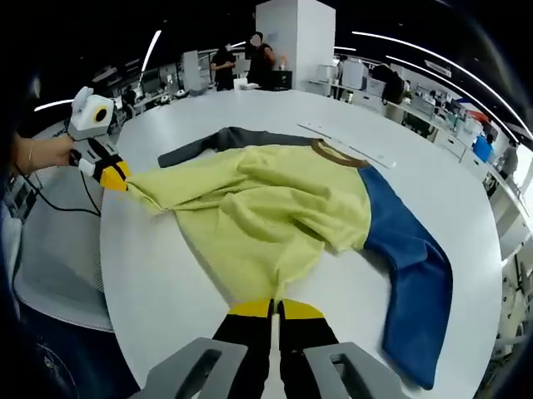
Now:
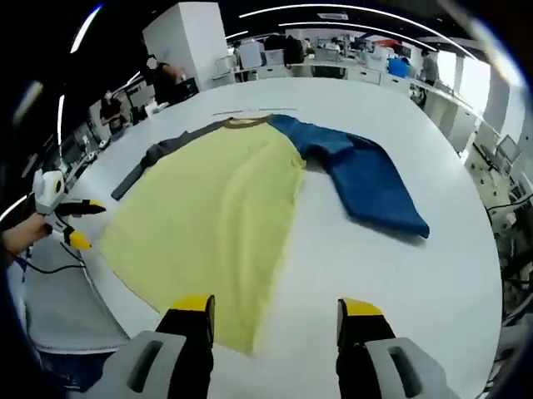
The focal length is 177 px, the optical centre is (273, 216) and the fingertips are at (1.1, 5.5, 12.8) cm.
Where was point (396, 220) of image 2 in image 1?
[413, 369]
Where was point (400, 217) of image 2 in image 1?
[418, 366]
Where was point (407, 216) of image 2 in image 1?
[424, 367]
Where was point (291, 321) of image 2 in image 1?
out of view
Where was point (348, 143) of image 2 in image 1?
[422, 255]
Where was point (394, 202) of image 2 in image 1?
[422, 347]
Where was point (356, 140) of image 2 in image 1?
[432, 252]
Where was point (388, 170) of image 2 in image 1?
[442, 305]
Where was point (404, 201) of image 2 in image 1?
[431, 350]
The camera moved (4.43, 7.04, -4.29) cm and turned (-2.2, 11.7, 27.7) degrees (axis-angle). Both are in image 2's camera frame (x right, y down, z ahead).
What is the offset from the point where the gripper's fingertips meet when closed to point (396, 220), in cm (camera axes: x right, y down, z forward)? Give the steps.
Same point in image 1: (413, 369)
Lens distortion: too large to triangulate
Depth by eye: about 16.4 cm
Right of the camera: about 13.9 cm
Down from the camera: about 0.5 cm
Offset = (right, down, depth) - fingertips = (13.9, 0.5, 16.4) - (1.1, 5.5, 12.8) = (12.8, -5.0, 3.6) cm
Would closing now pinch that exact spot? no
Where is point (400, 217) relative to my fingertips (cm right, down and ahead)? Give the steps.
Same point in image 1: (418, 366)
Lens distortion: too large to triangulate
Depth by eye: about 16.5 cm
Right of the camera: about 14.7 cm
Down from the camera: about 0.1 cm
Offset = (right, down, depth) - fingertips = (14.7, 0.1, 16.5) - (1.1, 5.5, 12.8) = (13.6, -5.4, 3.7) cm
Would closing now pinch that exact spot? no
